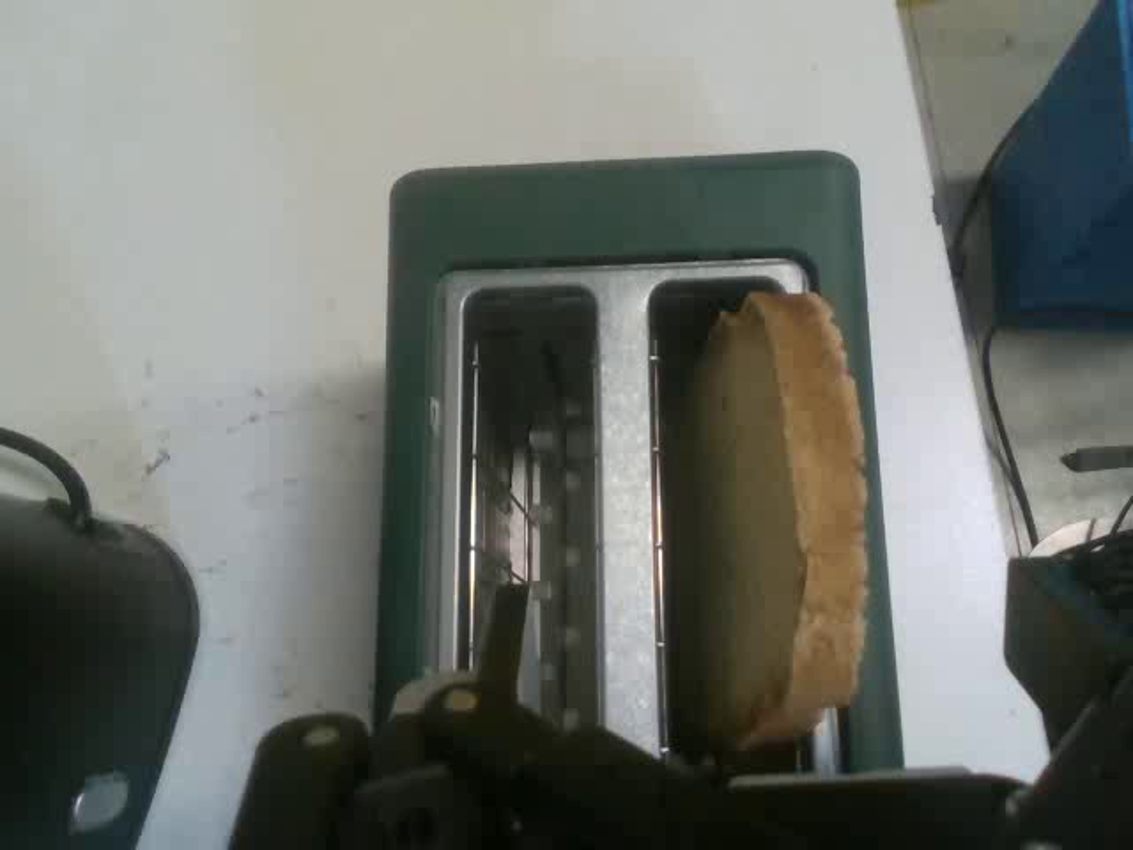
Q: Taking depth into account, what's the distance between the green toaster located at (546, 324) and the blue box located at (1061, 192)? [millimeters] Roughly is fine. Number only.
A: 674
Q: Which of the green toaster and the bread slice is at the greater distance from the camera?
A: green toaster
